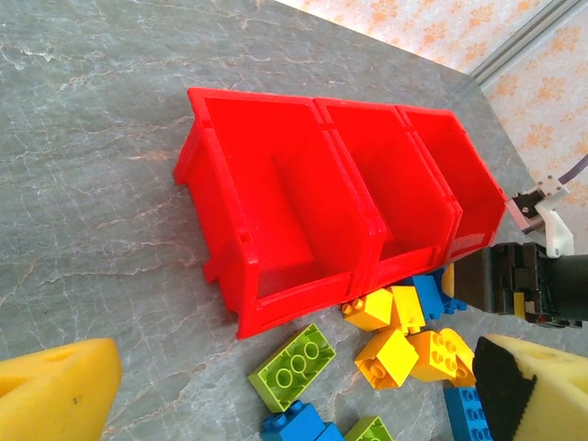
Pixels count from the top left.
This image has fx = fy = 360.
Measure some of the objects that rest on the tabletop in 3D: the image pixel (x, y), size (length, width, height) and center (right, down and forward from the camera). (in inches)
green toy block: [279, 380]; [2.7, 1.3, 0.9]; [0.0, 4.4, 10.8] in
red plastic bin: [288, 233]; [6.9, 4.6, 3.1]; [-0.8, -0.3, 11.7] in

